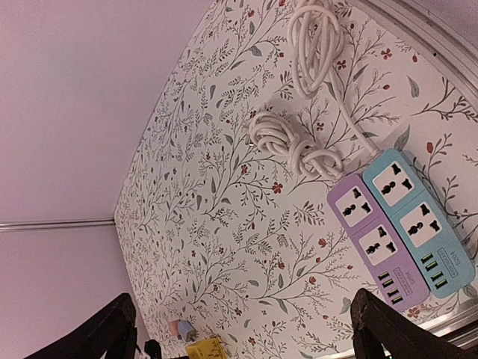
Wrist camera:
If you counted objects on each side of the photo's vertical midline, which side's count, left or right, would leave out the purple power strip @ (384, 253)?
left
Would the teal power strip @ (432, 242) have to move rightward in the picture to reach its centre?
no
